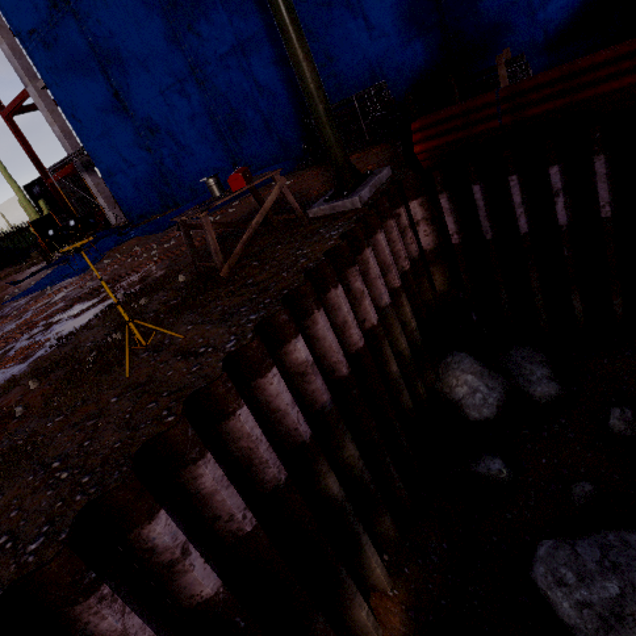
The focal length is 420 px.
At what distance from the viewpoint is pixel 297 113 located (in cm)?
1307

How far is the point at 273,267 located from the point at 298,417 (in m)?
2.13

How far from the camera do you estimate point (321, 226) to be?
6.24m

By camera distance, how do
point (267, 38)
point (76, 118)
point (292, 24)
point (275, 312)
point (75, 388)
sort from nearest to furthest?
point (275, 312), point (75, 388), point (292, 24), point (267, 38), point (76, 118)

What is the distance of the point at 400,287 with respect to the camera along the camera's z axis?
6361 millimetres

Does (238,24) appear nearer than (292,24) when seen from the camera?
No

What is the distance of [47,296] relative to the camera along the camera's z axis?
35.7ft

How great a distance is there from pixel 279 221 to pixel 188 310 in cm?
302

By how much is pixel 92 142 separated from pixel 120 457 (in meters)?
19.3

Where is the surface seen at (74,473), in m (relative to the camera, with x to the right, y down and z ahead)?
(-1.79, 1.13, 3.11)

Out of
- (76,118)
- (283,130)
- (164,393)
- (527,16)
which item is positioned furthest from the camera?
(76,118)

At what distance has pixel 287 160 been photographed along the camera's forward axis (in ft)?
43.7

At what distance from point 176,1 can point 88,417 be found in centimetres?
1417

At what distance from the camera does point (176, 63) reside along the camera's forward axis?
13934mm

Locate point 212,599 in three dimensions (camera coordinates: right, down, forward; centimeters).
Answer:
(-80, 211, 326)

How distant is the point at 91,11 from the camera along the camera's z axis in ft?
46.6

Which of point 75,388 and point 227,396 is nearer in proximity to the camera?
point 227,396

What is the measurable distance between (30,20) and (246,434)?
20353 mm

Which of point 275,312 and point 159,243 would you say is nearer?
point 275,312

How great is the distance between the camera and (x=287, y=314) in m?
4.16

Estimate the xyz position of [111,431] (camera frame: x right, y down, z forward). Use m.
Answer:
(-1.70, 0.92, 3.47)

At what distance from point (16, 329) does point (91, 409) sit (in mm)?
6517

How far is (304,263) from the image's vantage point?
204 inches
